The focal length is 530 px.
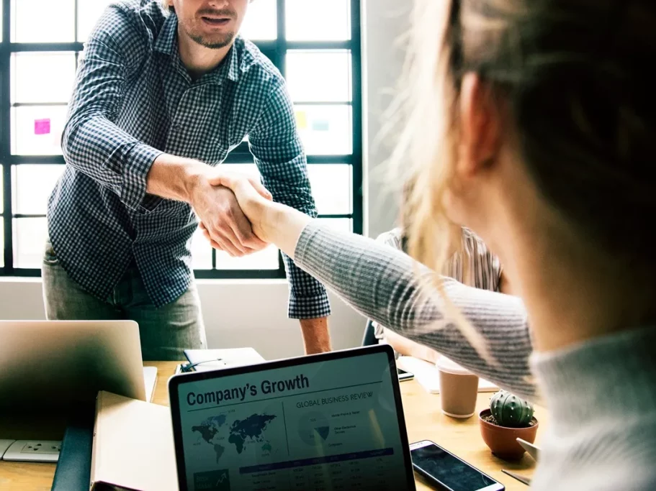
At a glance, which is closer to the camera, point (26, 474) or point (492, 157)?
point (492, 157)

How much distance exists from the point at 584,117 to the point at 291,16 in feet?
10.7

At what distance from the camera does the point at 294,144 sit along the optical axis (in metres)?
1.64

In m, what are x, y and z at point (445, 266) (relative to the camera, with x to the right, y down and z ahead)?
(0.14, 0.02, 0.62)

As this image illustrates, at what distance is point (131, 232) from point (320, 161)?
1.78 m

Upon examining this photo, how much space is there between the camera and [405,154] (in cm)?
47

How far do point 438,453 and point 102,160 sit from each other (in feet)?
3.11

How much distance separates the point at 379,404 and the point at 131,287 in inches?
46.1

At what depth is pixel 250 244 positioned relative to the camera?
3.73 ft

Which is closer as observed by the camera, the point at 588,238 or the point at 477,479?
the point at 588,238

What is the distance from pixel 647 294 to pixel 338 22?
3.31 metres

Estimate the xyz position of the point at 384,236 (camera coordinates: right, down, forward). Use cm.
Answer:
(22, -4, 204)

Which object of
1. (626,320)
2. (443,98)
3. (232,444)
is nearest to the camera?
(626,320)

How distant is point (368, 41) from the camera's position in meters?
3.02

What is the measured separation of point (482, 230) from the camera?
0.44 meters

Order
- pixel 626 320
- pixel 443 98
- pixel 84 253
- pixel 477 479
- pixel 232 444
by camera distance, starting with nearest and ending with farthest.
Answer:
pixel 626 320 → pixel 443 98 → pixel 232 444 → pixel 477 479 → pixel 84 253

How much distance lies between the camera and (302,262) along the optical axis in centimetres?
87

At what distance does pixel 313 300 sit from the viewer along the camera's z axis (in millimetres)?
1424

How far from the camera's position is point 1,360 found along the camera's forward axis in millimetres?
997

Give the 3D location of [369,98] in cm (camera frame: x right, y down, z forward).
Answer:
(24, -85, 307)

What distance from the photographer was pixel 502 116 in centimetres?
36

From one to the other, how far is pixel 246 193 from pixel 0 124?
2.99m

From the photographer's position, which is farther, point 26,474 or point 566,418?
point 26,474
